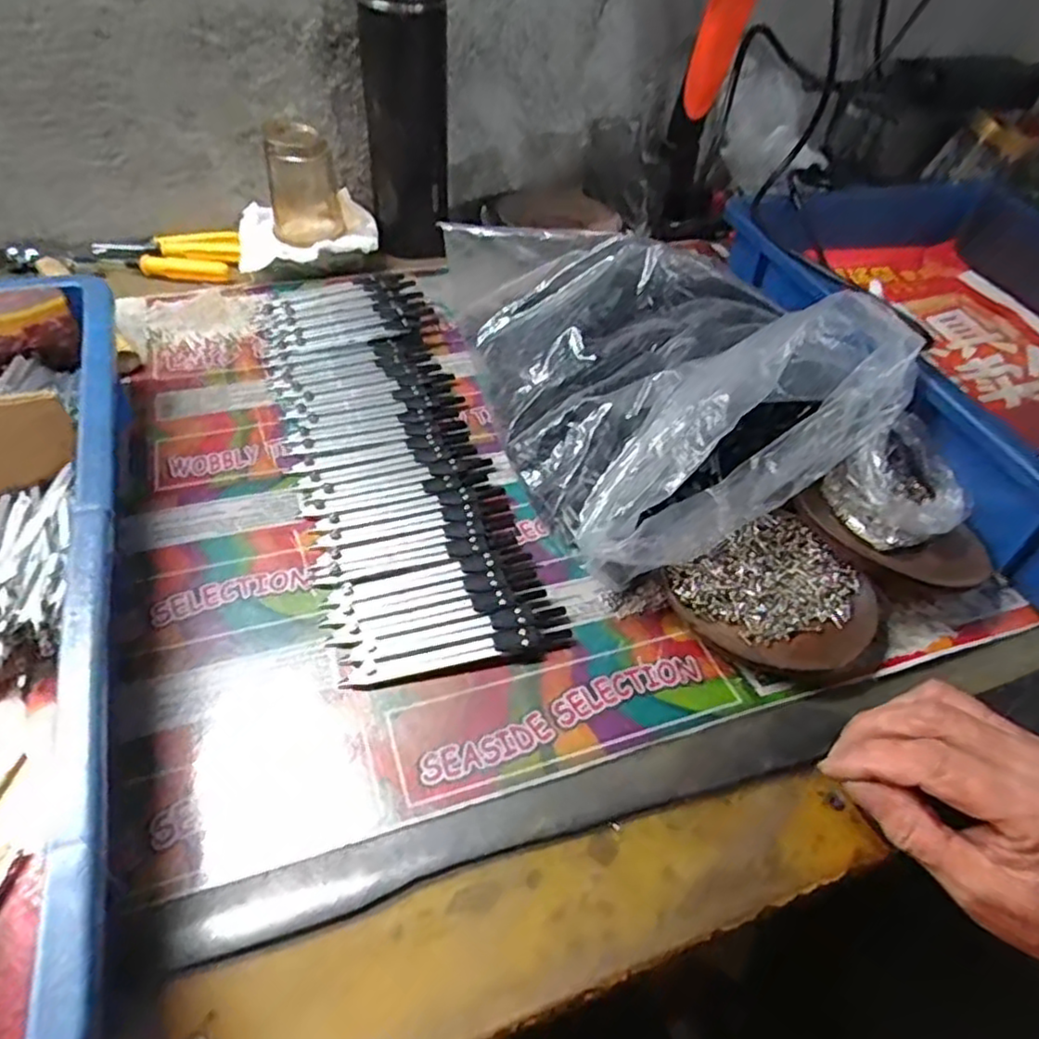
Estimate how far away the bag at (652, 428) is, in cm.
47.8
